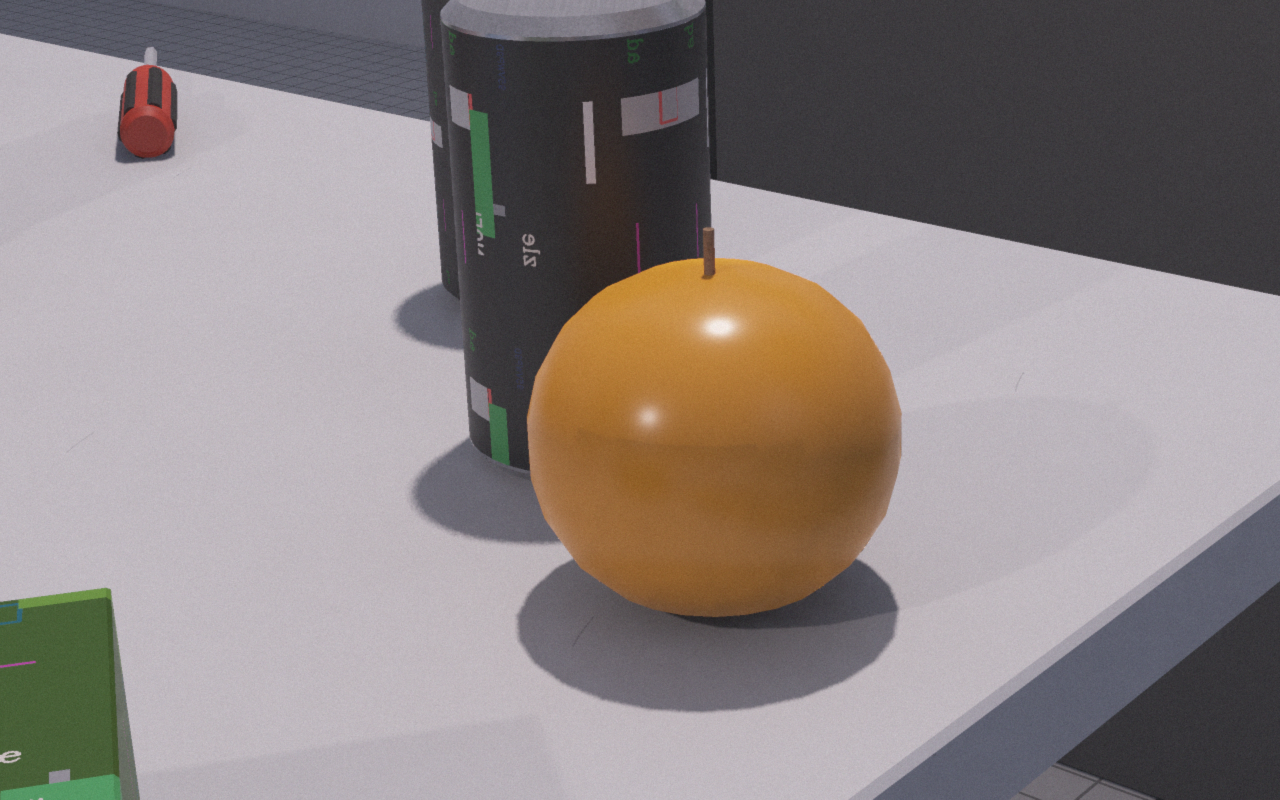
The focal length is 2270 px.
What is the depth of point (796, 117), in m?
2.032
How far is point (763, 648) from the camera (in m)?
0.500
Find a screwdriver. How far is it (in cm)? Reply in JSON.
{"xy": [148, 109], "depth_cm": 87.5}
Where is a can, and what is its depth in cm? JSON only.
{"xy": [565, 175], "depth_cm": 54.8}
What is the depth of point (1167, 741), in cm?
198.0
